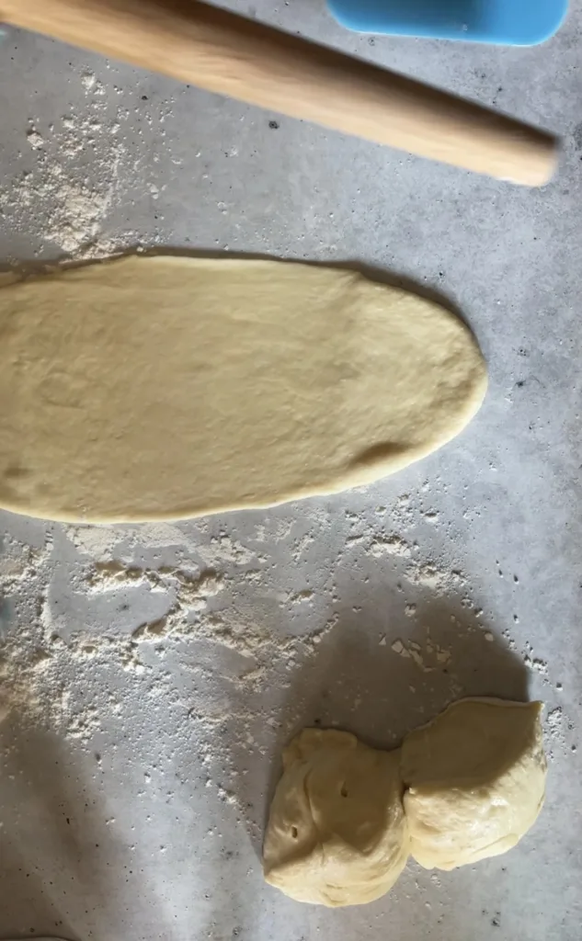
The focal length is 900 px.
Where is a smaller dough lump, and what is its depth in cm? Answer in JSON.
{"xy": [336, 821], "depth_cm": 46.1}
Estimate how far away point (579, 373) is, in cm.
50.1
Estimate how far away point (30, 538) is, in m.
0.497
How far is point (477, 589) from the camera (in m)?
0.502
